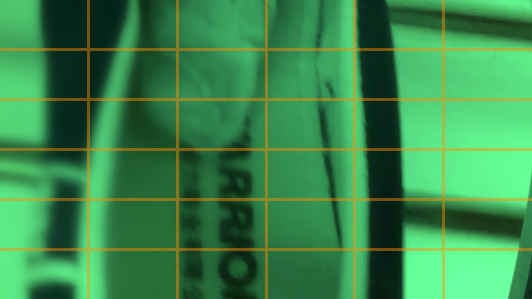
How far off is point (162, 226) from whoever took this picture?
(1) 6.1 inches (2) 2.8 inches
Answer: 1
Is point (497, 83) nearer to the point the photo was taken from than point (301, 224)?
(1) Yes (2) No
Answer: 2
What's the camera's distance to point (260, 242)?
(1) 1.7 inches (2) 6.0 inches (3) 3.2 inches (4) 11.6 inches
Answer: 2
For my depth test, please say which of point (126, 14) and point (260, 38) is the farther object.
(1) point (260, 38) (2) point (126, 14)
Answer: 1
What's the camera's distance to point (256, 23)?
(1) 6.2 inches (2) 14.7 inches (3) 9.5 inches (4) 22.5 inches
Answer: 1
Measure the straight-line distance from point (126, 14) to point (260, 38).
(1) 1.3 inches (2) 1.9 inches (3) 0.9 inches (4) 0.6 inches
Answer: 1
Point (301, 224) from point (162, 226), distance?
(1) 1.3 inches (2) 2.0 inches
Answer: 1
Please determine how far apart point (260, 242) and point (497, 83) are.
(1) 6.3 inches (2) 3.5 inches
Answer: 1
